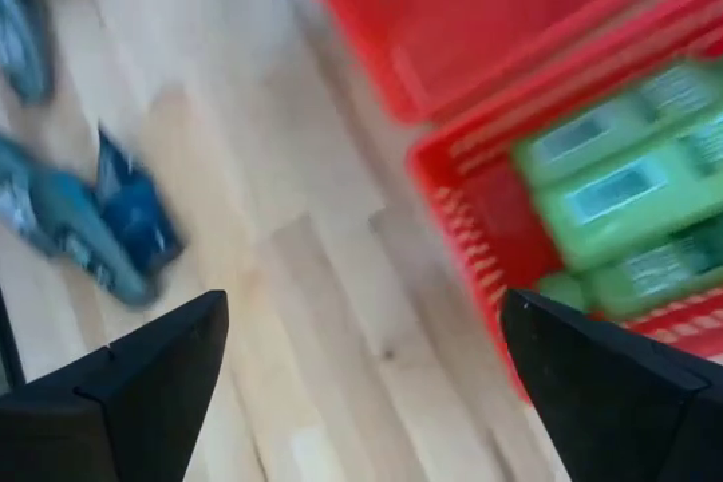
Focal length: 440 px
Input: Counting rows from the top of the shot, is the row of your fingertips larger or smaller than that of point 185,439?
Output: smaller
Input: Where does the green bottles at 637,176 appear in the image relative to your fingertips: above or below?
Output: above
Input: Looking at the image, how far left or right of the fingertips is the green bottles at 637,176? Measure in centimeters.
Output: 9.8 cm to the right
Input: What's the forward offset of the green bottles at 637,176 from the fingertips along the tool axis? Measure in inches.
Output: approximately 2.3 in
